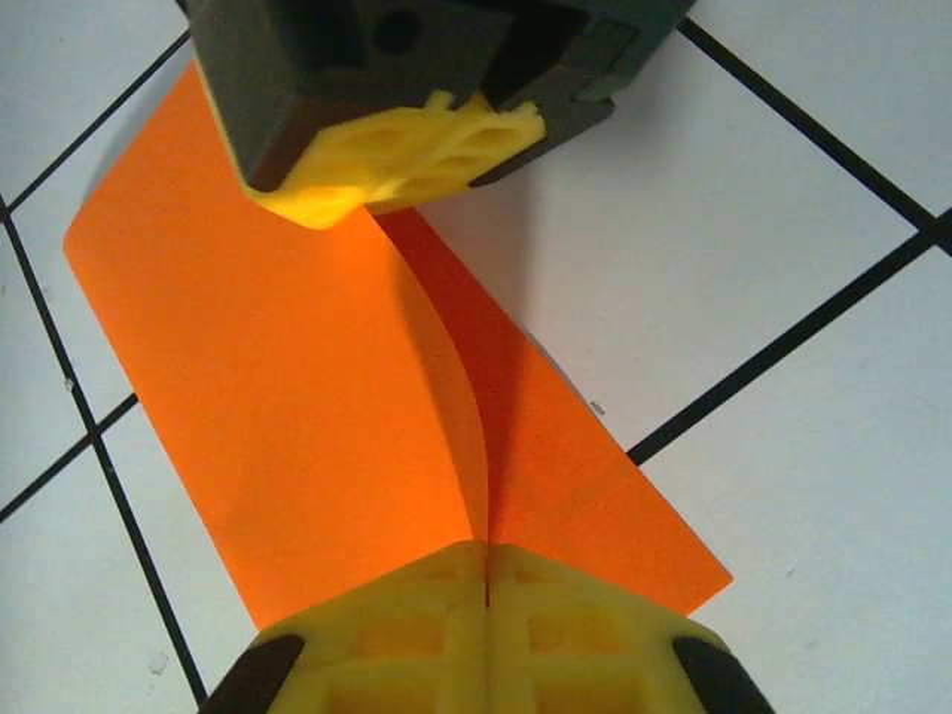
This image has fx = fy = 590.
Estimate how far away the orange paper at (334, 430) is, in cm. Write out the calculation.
Physical span: about 9.7 cm
Opposite edges: (212, 535), (489, 299)
Span in the image = sqrt((489 - 212)^2 + (535 - 299)^2) = 364 px
Depth = focal length * physical span / span in the image = 590 * 9.7 / 364 = 15.7 cm
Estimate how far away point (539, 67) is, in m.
0.078
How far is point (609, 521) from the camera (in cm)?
12.7
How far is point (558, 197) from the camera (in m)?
0.145
